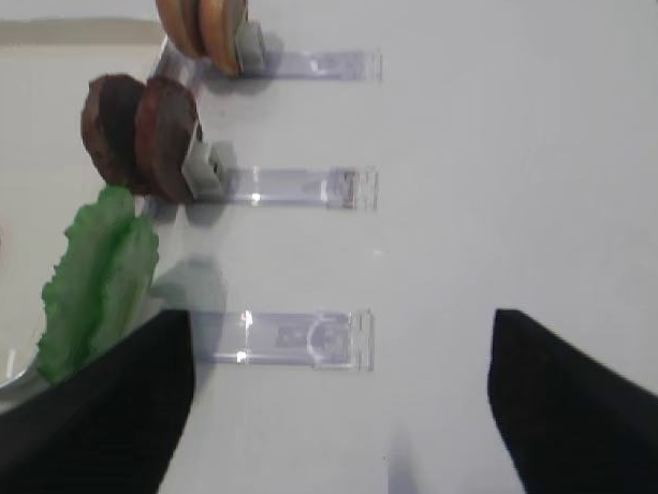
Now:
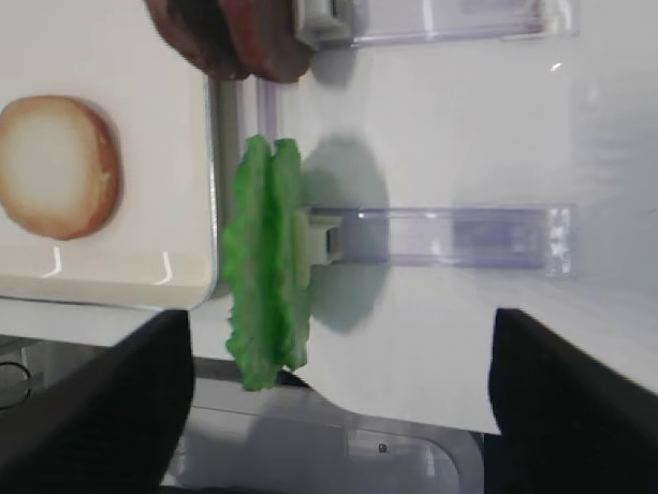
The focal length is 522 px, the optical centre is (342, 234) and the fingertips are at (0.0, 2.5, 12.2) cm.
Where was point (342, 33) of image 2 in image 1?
[217, 189]
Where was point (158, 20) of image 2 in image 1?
[85, 126]
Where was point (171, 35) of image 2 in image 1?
[91, 138]
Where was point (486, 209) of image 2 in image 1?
[305, 314]
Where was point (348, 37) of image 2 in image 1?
[221, 193]
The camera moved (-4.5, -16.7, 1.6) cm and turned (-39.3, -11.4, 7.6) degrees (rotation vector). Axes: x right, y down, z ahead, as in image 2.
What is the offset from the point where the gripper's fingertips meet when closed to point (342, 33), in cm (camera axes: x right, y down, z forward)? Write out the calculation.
In image 1: (217, 189)
Lens distortion: small
With the camera's turn undone = (217, 189) rotated by (39.3, 11.4, -7.6) degrees = (266, -243)
Shift in y = -243 - 33 = -276 px
Pixels from centre = -243 - 234 = -477 px
Depth = (focal length × move down - pixels from centre × move ahead) / shift = (522 × (-16.7) - (-477) × 1.6) / (-276) = (-8717.4 - (-763.2)) / (-276) = -7954.2 / (-276) = 28.8 cm
Right of the camera = (x - centre x) × depth / focal length = (342 - 342) × 28.8 / 522 = 0.0 cm
Down from the camera = (y - centre y) × depth / focal length = (33 - 234) × 28.8 / 522 = -11.1 cm
Offset = (right, down, depth) - fingertips = (0.0, -11.1, 28.8) - (0.0, 2.5, 12.2) = (0.0, -13.6, 16.6) cm
If I closed now, would that point be between the fingertips? no
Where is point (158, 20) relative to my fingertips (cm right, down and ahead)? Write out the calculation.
In image 1: (85, 126)
Lens distortion: small
With the camera's turn undone = (85, 126) rotated by (39.3, 11.4, -7.6) degrees = (75, -310)
Shift in y = -310 - 20 = -330 px
Pixels from centre = -310 - 234 = -544 px
Depth = (focal length × move down - pixels from centre × move ahead) / shift = (522 × (-16.7) - (-544) × 1.6) / (-330) = (-8717.4 - (-870.4)) / (-330) = -7847 / (-330) = 23.8 cm
Right of the camera ≈ -8.3 cm
Down from the camera ≈ -9.6 cm
Offset = (right, down, depth) - fingertips = (-8.3, -9.6, 23.8) - (0.0, 2.5, 12.2) = (-8.3, -12.1, 11.6) cm
If I closed now, would that point be between the fingertips? no
